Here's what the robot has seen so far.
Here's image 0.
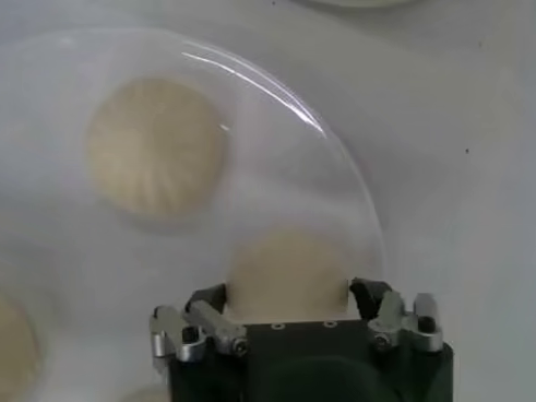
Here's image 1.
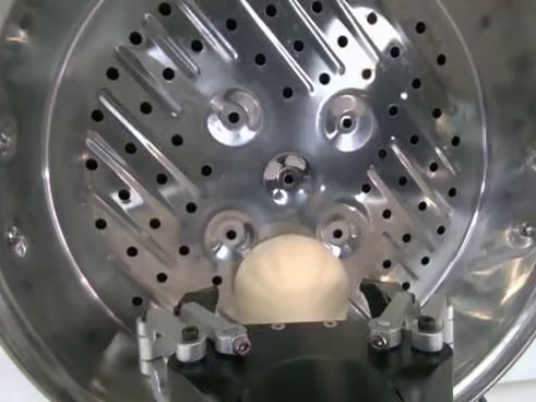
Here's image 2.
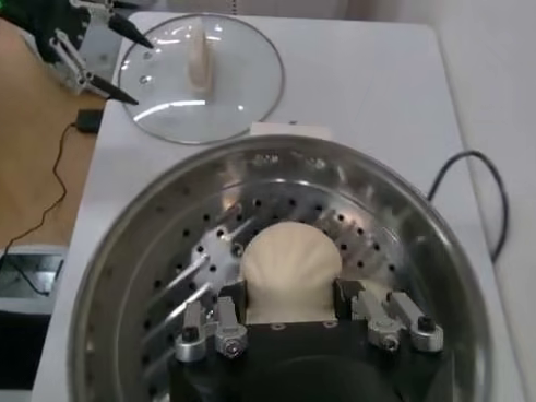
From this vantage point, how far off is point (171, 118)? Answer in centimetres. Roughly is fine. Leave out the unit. 58
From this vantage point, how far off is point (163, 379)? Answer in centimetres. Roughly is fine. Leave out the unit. 29
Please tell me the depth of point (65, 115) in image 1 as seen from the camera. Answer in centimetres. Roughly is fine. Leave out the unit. 20
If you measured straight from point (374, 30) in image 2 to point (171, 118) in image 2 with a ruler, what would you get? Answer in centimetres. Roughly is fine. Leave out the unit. 43
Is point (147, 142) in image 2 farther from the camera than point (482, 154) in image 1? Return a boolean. true
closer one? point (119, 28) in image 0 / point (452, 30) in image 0 point (119, 28) in image 0
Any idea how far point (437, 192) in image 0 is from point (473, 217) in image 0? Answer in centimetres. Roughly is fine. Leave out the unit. 4
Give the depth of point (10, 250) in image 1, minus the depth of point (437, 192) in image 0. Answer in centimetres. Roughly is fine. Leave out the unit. -12
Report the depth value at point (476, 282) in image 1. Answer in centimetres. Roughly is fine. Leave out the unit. 24
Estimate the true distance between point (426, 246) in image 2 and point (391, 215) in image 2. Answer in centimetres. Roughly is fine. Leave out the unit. 4
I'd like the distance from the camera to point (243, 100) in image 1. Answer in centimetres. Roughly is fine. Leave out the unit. 22
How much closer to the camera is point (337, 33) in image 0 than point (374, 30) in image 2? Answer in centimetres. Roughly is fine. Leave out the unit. 42
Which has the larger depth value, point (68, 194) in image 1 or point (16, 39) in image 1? point (68, 194) in image 1
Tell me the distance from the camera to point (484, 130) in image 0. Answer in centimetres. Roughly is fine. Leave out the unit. 29
